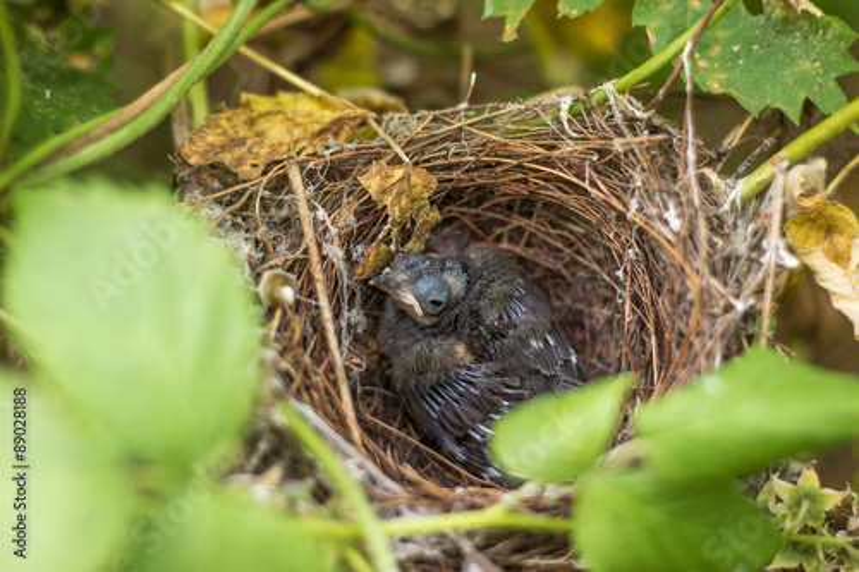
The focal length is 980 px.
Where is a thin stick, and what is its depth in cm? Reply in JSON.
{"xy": [325, 301], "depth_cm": 20.1}
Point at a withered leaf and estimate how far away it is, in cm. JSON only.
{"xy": [270, 131], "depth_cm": 21.7}
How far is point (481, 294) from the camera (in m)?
0.224
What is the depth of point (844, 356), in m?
0.259
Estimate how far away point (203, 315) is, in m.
0.133
